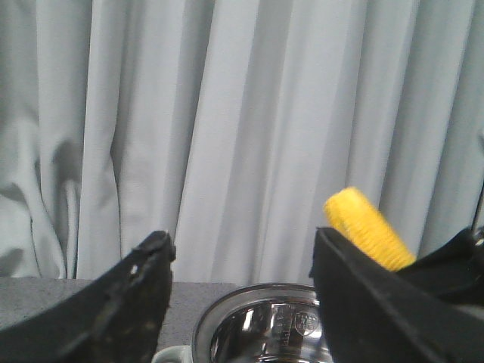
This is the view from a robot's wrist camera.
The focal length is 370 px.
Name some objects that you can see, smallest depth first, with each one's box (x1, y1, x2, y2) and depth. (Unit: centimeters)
metal bowl: [191, 284, 333, 363], 44.9 cm
gray curtain: [0, 0, 484, 284], 65.3 cm

